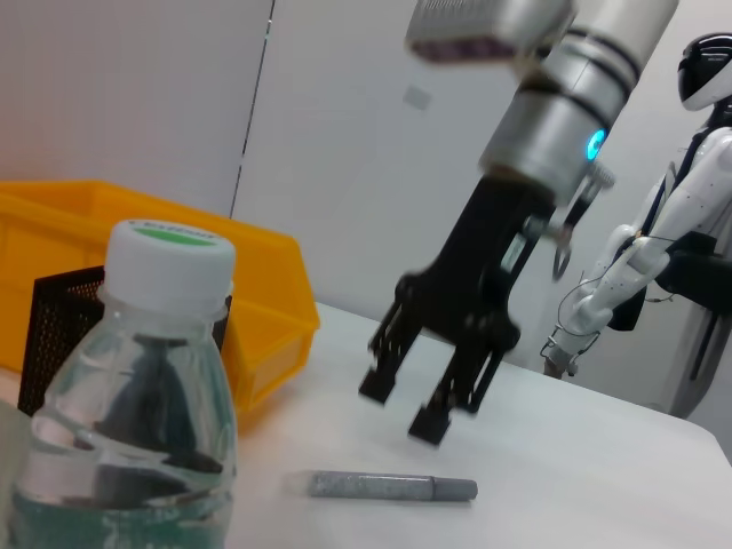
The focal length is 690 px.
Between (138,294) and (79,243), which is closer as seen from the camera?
(138,294)

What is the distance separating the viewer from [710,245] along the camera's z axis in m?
1.84

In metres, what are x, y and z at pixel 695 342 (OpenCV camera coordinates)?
(0.908, 0.175, 1.893)

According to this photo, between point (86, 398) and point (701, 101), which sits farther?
point (701, 101)

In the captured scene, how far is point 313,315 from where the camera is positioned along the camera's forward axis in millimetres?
541

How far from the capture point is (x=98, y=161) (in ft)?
1.98

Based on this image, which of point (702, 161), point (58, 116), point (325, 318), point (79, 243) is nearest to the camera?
point (79, 243)

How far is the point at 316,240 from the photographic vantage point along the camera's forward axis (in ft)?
2.79

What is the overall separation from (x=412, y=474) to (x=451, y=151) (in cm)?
43.1

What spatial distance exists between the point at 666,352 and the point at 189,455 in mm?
2206

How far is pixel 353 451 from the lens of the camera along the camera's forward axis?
479mm

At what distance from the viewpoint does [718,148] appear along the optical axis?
168.6cm

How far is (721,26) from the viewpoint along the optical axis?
2143mm

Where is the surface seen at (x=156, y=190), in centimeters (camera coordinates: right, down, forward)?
(-20.3, -8.8, 70.2)

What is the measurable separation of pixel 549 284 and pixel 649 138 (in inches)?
66.45

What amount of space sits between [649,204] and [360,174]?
1.48 metres

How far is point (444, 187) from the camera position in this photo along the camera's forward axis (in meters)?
0.80
